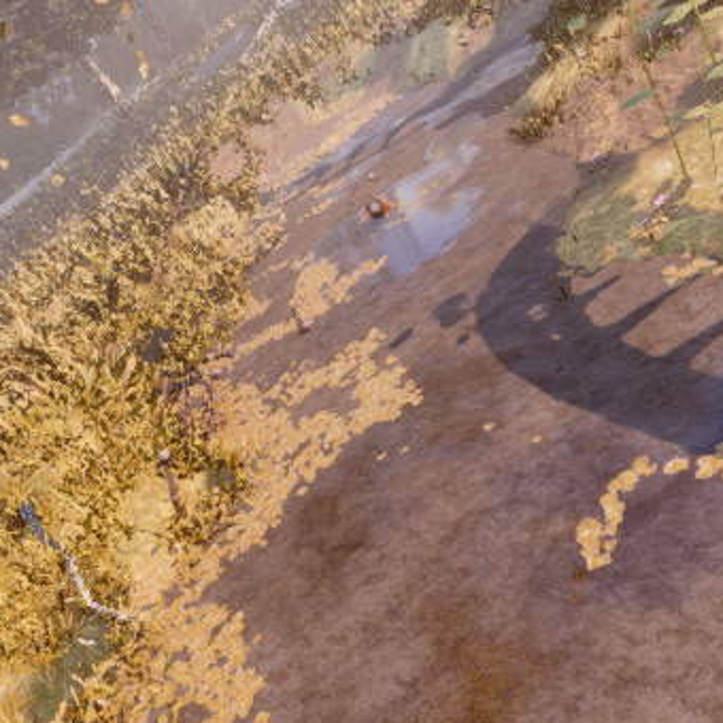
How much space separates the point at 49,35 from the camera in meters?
41.9

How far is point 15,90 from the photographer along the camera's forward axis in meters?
46.5

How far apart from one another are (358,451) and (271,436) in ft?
6.24

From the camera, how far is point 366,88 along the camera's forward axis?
26.1 metres

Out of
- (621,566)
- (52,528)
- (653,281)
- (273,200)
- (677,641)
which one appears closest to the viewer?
(677,641)

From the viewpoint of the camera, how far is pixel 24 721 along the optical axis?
6521 millimetres

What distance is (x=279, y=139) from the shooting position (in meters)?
27.0

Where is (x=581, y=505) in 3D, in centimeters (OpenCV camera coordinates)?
(176, 119, 568)

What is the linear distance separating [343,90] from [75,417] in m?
19.6

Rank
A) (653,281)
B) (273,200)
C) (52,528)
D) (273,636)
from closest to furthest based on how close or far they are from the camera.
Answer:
(273,636) < (653,281) < (52,528) < (273,200)

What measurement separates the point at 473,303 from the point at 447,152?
7290 mm

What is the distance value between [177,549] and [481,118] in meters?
12.2

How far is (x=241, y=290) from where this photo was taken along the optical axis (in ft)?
51.9

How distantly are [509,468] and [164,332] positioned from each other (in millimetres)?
11170

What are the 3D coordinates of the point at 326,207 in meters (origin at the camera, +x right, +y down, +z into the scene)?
(-1.01, -3.83, 17.91)

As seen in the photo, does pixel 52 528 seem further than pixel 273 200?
No

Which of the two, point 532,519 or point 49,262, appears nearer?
point 532,519

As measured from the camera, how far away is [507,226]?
35.7 feet

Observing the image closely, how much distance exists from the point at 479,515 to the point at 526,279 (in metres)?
4.04

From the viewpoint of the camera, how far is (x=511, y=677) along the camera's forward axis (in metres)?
4.69

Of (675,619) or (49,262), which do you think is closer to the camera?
(675,619)

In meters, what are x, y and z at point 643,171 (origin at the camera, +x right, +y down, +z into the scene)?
(3.55, -2.38, 9.62)

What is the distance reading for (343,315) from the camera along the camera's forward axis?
457 inches
